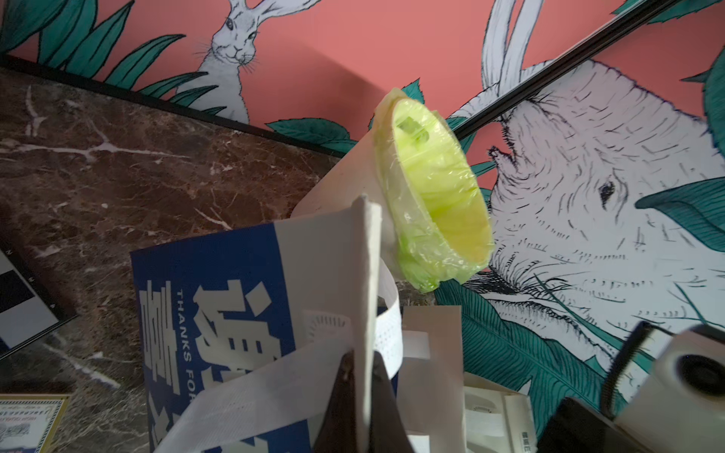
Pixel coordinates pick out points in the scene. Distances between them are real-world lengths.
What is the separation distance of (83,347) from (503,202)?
2.917ft

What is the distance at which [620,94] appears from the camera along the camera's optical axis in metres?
0.587

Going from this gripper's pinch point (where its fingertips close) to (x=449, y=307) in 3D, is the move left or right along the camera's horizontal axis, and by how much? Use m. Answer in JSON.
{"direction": "right", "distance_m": 0.115}

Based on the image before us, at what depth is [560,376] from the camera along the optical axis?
641mm

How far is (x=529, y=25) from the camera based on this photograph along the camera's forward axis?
0.548 meters

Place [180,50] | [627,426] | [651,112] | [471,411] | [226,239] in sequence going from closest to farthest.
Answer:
1. [226,239]
2. [627,426]
3. [471,411]
4. [180,50]
5. [651,112]

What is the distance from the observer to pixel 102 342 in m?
0.292

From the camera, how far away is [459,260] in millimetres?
311

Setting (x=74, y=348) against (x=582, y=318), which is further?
(x=582, y=318)

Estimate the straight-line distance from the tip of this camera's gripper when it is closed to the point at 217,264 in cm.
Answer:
8.3

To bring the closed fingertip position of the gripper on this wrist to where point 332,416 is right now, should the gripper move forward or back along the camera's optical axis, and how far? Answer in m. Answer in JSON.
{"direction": "back", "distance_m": 0.030}

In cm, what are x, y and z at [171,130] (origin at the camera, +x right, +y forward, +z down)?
(-31.1, 43.0, -14.1)

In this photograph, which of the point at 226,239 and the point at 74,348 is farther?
the point at 74,348

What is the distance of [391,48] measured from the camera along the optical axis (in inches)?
19.97

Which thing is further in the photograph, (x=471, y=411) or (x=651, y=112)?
(x=651, y=112)

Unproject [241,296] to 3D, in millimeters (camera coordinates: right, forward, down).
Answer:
(-53, 118, 33)

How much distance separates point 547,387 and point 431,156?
64.8 centimetres

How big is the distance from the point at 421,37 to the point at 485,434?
2.077 feet

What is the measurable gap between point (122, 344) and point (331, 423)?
37.4 cm

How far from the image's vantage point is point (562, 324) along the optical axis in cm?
64.0

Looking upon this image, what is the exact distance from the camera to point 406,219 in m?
0.297

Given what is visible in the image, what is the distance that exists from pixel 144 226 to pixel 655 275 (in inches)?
37.42

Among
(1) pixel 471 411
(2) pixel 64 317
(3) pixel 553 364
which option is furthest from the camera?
(3) pixel 553 364

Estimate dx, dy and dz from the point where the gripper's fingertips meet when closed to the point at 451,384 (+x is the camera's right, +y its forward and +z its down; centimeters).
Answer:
(10.1, 17.2, 11.2)

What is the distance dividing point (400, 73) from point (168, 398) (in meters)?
0.623

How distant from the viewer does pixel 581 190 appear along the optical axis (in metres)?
0.626

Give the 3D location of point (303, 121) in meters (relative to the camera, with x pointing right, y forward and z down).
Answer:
(-0.126, 0.613, -0.222)
